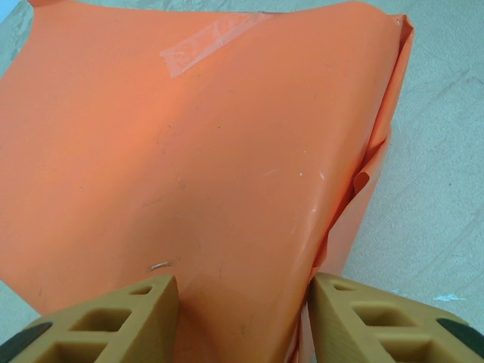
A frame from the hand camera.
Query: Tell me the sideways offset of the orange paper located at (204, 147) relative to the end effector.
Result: 13 mm left
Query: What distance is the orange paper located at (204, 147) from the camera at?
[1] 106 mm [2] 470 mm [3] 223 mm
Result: 1
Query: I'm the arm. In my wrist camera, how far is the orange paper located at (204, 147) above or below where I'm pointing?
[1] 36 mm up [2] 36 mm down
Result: 1
